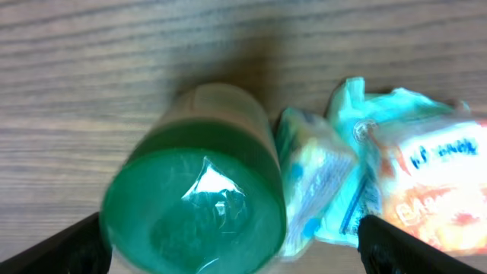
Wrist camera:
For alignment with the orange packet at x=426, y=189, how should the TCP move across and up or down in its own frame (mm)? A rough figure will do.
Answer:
right by 85; up by 2
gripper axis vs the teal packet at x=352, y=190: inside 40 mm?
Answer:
No.
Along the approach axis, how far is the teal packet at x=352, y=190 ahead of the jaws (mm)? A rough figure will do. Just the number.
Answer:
51
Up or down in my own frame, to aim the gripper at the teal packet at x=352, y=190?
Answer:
down
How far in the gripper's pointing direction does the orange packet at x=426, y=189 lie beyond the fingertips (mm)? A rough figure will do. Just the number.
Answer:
21
